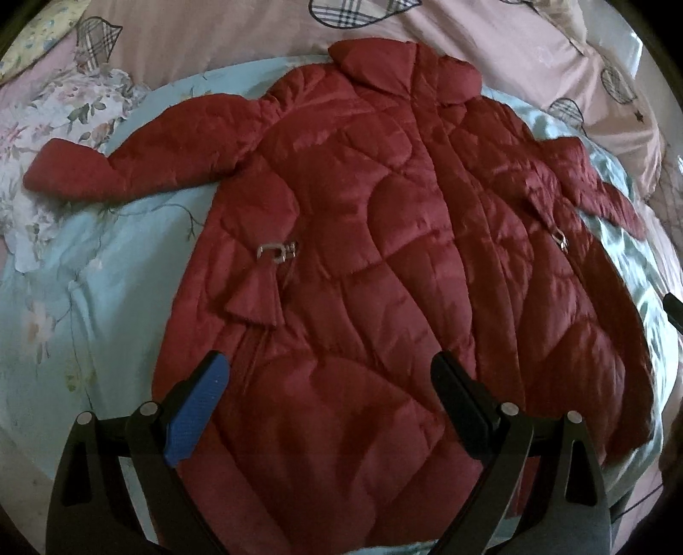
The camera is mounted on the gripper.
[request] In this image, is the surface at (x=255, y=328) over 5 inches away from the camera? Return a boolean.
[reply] True
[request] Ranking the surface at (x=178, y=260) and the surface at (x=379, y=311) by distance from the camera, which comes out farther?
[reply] The surface at (x=178, y=260)
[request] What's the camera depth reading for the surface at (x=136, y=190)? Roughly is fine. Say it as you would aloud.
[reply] Ten inches
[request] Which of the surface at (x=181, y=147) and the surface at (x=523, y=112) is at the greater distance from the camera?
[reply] The surface at (x=523, y=112)
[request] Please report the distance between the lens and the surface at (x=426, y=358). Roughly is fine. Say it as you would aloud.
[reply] Seven inches
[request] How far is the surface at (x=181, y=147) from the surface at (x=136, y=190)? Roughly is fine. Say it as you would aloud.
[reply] Three inches
